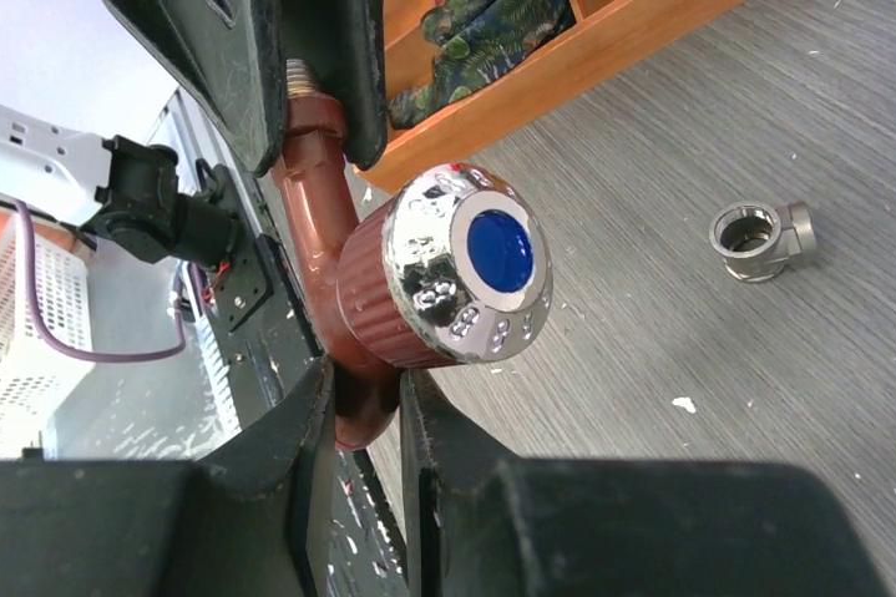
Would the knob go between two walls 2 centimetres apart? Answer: no
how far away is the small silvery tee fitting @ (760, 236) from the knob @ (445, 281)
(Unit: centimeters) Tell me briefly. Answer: Close to 21.0 centimetres.
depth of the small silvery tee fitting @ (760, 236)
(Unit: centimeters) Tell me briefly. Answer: Estimated at 23.2 centimetres.
